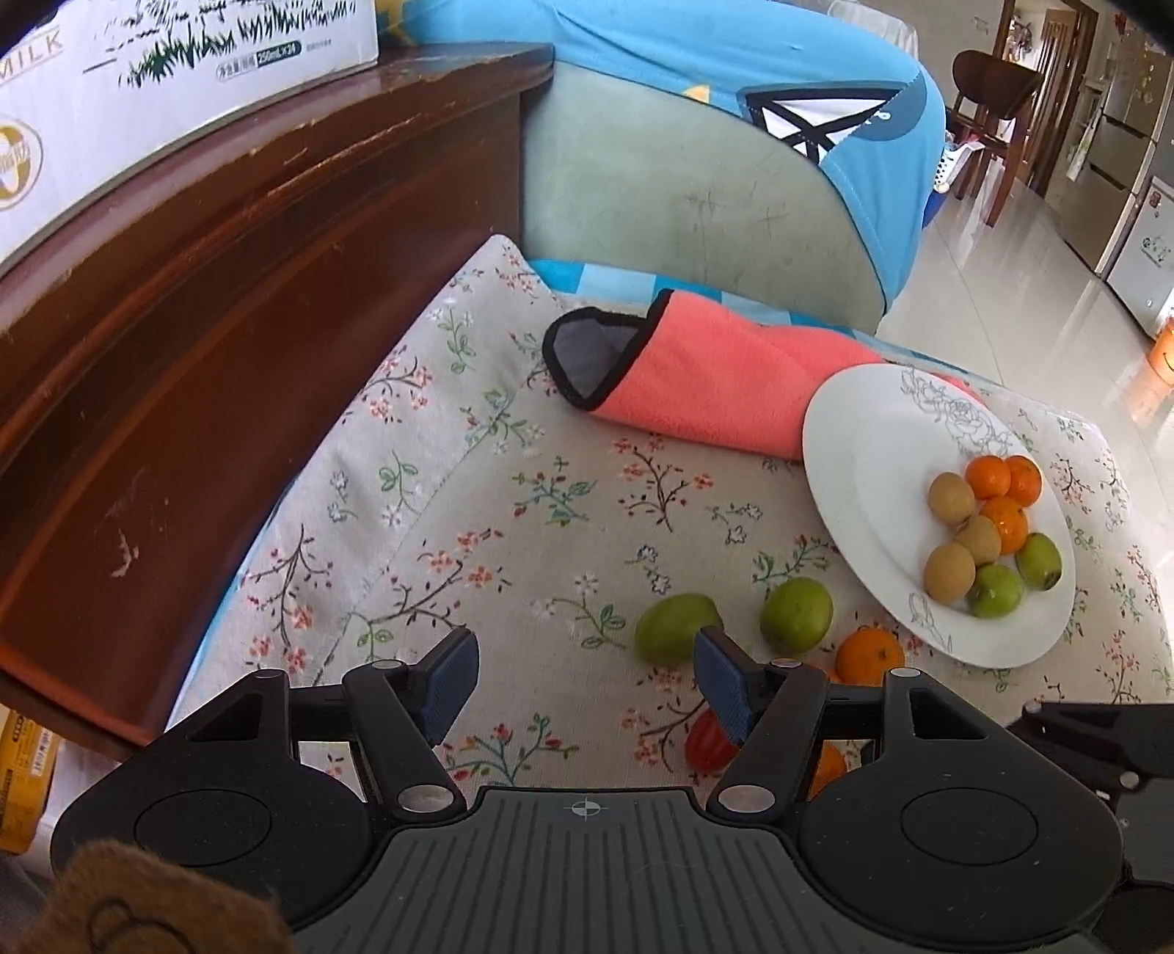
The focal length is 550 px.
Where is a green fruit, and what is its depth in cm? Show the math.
Location: (674, 628)
Opposite edges: (644, 661), (705, 596)
Span in the image = sqrt((705 - 644)**2 + (661 - 596)**2) = 89 px
Real span ~ 3.5 cm
Distance = focal length * real span / span in the image = 550 * 3.5 / 89 = 21.6 cm
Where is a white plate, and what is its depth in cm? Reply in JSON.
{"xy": [836, 441], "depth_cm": 27.7}
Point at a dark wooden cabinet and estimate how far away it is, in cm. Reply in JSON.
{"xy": [221, 309], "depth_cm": 15.7}
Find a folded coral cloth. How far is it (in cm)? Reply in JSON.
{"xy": [718, 382], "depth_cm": 28.7}
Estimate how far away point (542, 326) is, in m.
0.356
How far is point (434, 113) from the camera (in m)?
0.210
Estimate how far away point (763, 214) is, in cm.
35.6
